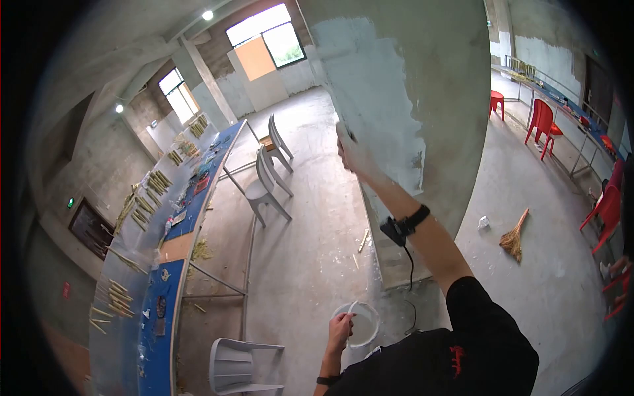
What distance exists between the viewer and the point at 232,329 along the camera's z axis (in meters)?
1.54

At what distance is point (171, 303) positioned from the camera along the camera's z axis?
95.8 centimetres

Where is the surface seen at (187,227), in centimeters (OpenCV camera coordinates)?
(-122.2, 15.6, 145.4)

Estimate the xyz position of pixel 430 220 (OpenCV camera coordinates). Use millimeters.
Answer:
(198, 22, 357)

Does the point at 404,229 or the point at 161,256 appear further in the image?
the point at 161,256

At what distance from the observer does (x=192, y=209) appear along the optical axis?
1612mm

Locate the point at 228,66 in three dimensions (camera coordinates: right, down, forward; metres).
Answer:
(-3.129, -4.481, 4.586)

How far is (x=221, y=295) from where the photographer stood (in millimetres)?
1924

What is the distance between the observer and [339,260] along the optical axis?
1801 millimetres

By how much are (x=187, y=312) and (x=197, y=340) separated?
1.348ft

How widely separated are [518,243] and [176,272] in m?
2.90

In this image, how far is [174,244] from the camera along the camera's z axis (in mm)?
1363

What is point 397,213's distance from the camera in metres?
0.38

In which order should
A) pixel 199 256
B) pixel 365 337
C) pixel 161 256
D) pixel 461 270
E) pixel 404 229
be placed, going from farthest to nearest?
pixel 199 256 > pixel 161 256 > pixel 365 337 > pixel 404 229 > pixel 461 270

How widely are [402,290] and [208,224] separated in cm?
280.1

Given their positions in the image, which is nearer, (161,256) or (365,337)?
(365,337)

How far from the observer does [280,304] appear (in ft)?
5.53

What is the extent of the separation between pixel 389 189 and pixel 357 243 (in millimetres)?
1520

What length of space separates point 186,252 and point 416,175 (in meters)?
1.56

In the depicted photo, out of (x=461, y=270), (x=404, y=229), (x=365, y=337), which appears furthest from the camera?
(x=365, y=337)

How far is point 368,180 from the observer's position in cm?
37.6

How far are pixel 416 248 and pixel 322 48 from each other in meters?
0.46

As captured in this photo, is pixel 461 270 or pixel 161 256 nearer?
pixel 461 270
